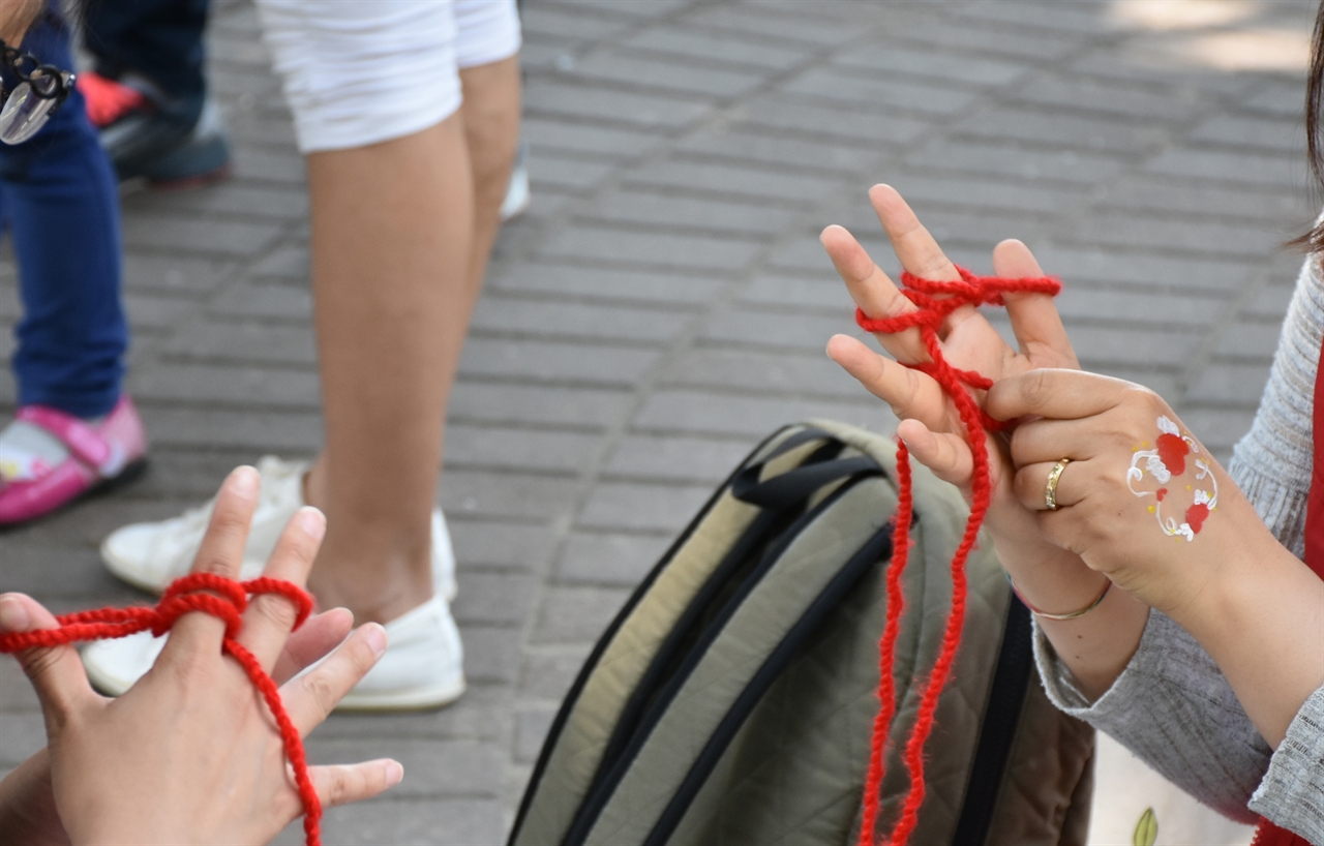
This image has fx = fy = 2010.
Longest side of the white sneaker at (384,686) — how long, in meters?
0.25
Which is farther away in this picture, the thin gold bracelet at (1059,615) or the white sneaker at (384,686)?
white sneaker
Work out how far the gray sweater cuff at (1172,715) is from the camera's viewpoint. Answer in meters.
0.97
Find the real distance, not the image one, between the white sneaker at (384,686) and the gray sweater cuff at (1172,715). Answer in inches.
23
